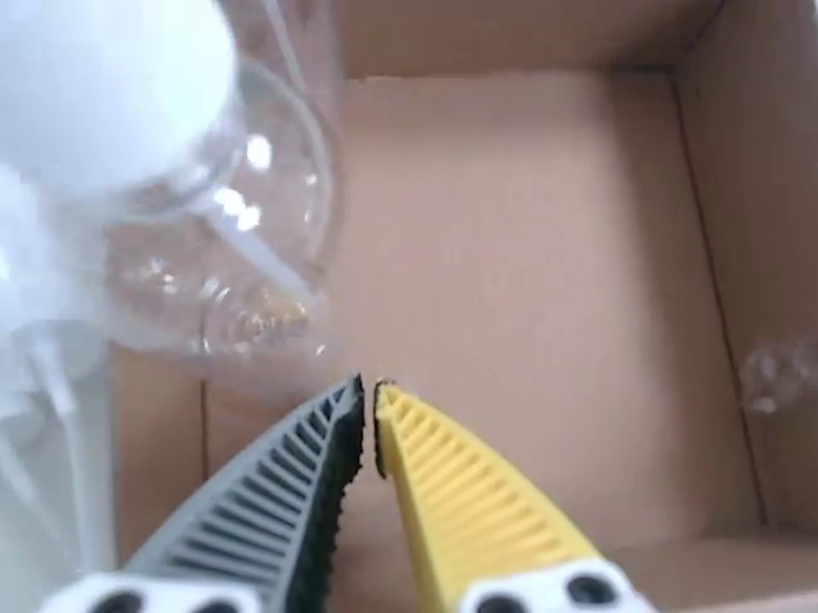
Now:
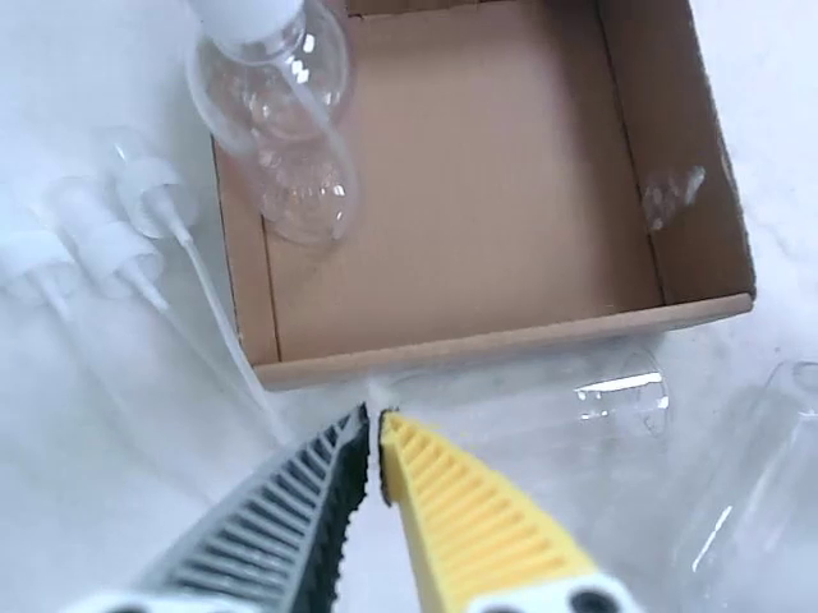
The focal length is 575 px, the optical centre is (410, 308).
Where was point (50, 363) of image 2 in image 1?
out of view
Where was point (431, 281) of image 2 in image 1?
hidden
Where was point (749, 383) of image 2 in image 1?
out of view
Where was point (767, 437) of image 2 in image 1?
out of view
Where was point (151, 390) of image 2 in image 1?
out of view
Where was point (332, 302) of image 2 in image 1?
hidden
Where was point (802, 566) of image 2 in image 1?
out of view
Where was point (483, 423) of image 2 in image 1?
out of view
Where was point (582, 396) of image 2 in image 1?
out of view
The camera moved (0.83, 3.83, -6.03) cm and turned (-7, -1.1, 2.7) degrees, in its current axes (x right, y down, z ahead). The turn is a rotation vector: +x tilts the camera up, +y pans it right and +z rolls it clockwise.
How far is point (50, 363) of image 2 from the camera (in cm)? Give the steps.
Match in image 1: out of view, so can't triangulate
Estimated depth ≈ 21.4 cm
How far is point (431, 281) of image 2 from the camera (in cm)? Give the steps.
Match in image 1: hidden, so can't triangulate
Estimated depth ≈ 22.7 cm
